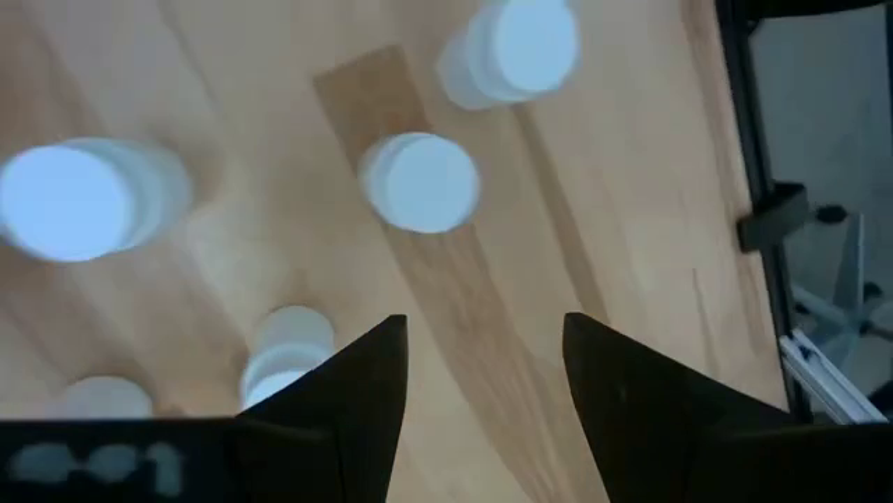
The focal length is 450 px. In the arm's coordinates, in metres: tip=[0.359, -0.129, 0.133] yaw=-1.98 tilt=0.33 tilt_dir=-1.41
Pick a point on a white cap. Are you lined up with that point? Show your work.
White cap: pixel (66, 193)
Spot straight below the gripper: (396, 249)
Error right in the picture ~ -0.114 m
Error up in the picture ~ 0.034 m
Picture right, in the arm's axes = (cos(yaw), sin(yaw)) = (cos(-1.98), sin(-1.98)) = (-0.398, -0.917)
Picture up, in the arm's axes = (-sin(yaw), cos(yaw)) = (0.917, -0.398)
Move = error right * picture right + error up * picture up = -0.114 * (-0.398, -0.917) + 0.034 * (0.917, -0.398) = (0.077, 0.091) m
Target = tip + move = (0.359, -0.129) + (0.077, 0.091) = (0.436, -0.038) m
Distance to move = sqrt(0.077**2 + 0.091**2) = 0.119 m
Lined up (within 0.02 m)? 0.119 >= 0.02, so no
